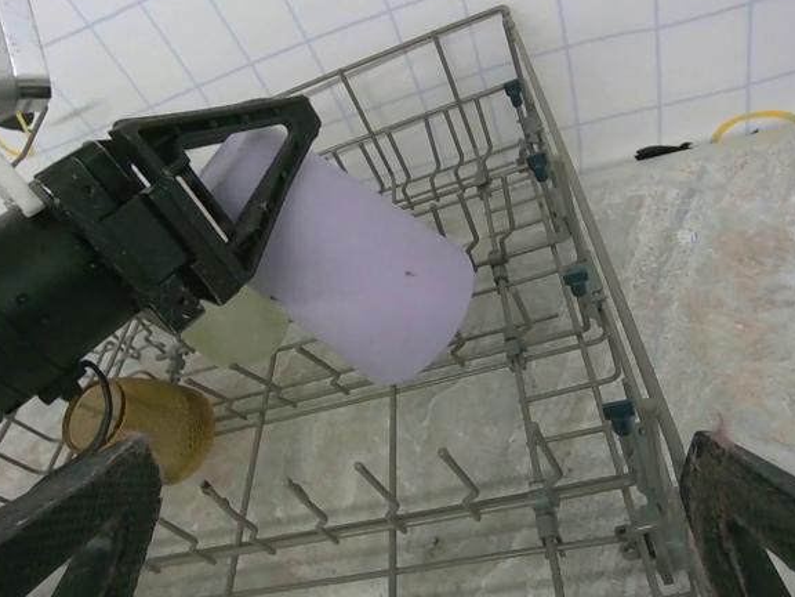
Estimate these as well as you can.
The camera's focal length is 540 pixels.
Prompt: Assuming the lilac cup located at (362, 272) and the pale green cup located at (238, 328) were identical in real size, which would cover more pixels, the lilac cup located at (362, 272) or the pale green cup located at (238, 328)?
Response: the lilac cup

Prompt: Would the lilac cup located at (362, 272) need a longer hook than the pale green cup located at (238, 328) to pull it in to the camera?
Response: no

Prompt: If the robot clears objects from left to right in the image, which does it pick first, the lilac cup located at (362, 272) or the pale green cup located at (238, 328)?
Response: the pale green cup

Prompt: Listing them right to left as the camera sees them, which should I name first, the pale green cup located at (238, 328) or the lilac cup located at (362, 272)?
Response: the lilac cup

